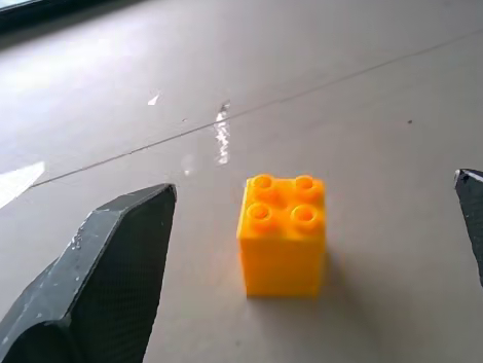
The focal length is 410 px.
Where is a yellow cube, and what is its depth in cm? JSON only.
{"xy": [281, 234], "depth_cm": 14.1}
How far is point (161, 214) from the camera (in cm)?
9.3
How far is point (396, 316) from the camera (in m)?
0.153
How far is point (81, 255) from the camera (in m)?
0.066
